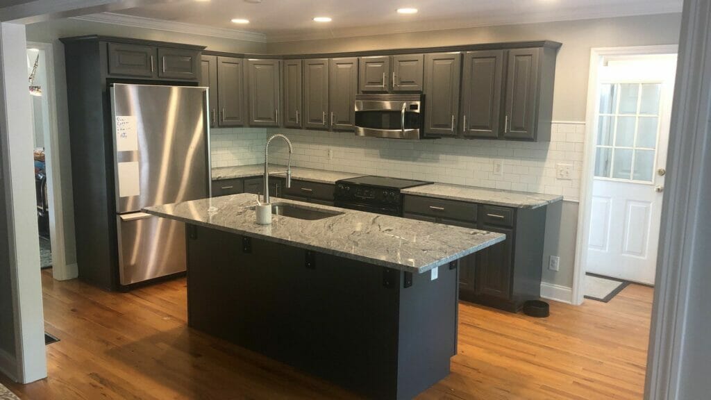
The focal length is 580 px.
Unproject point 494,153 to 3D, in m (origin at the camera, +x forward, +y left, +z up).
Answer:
(5.12, -1.22, 0.41)

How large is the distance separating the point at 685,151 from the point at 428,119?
3.93 m

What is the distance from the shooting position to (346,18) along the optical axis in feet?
17.1

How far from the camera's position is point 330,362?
3367mm

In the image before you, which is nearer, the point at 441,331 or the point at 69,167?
the point at 441,331

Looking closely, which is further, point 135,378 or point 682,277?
point 135,378

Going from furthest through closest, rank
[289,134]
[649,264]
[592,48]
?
1. [289,134]
2. [649,264]
3. [592,48]

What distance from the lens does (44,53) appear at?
191 inches

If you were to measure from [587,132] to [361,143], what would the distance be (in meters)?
2.31

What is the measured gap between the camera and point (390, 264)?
2727mm

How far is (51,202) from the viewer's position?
5.09 metres

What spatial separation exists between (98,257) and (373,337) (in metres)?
3.02

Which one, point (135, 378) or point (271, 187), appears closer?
point (135, 378)

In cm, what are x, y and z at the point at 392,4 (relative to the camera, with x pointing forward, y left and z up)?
(443, -28, 149)

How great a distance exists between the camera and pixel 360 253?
2.85 m

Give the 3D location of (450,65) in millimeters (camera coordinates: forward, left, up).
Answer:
(4934, -802, 1138)

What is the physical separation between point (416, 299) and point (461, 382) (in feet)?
2.22

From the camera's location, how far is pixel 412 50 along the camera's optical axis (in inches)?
202

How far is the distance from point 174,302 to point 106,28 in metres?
2.55

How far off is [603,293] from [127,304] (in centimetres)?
402

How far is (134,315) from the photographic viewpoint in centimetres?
444

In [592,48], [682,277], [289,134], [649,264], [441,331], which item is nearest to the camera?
[682,277]

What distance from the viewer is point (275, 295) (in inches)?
143
